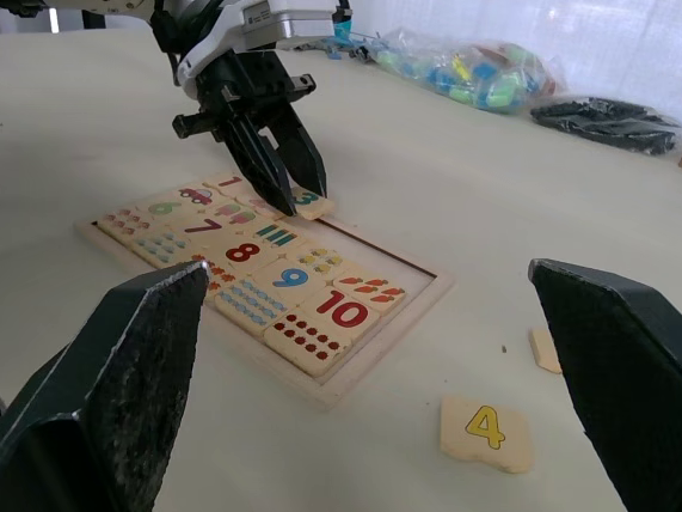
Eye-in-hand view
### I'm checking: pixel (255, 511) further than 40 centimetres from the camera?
no

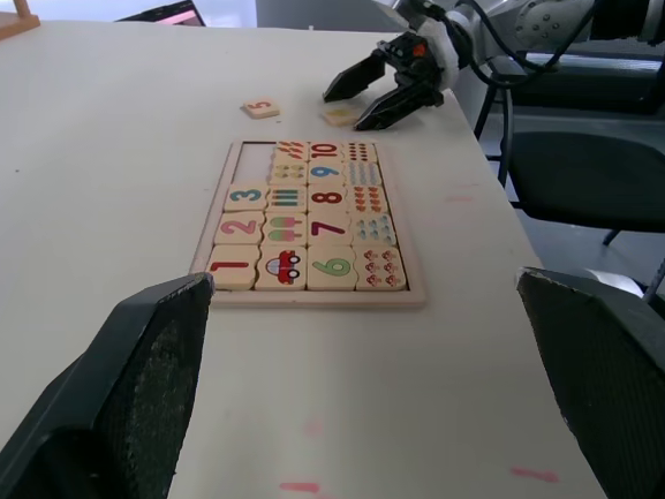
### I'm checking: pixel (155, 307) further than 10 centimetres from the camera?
no

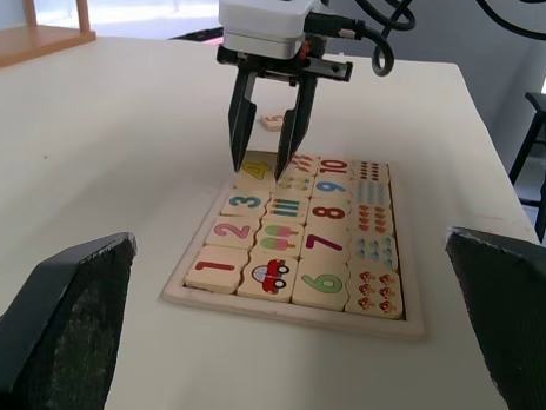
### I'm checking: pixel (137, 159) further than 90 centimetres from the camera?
no

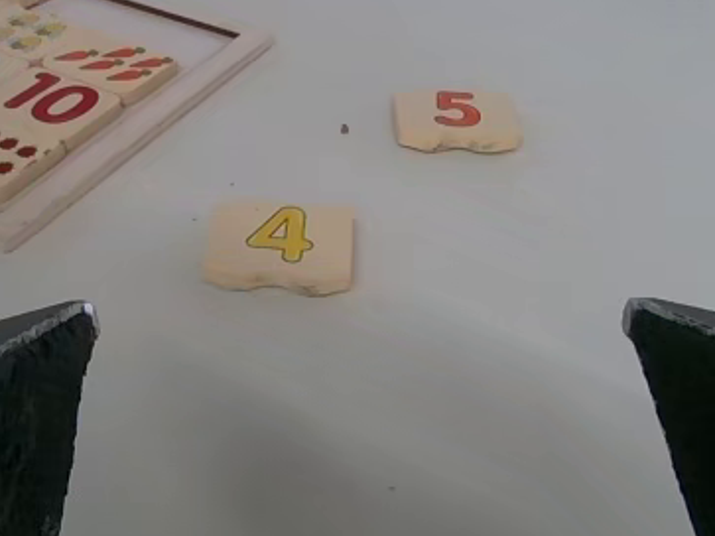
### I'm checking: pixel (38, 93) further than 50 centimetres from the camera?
no

